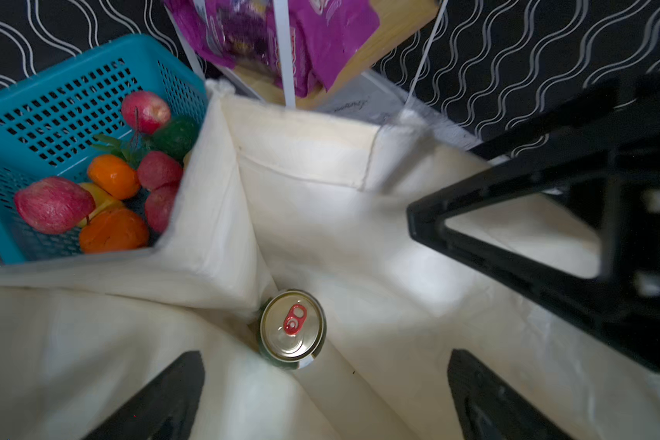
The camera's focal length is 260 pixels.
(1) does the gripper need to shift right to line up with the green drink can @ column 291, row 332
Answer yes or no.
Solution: No
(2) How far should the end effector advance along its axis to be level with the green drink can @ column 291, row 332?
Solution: Around 9.9 centimetres
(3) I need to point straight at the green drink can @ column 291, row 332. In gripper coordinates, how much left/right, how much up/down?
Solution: Left: 2.9 centimetres, down: 9.6 centimetres
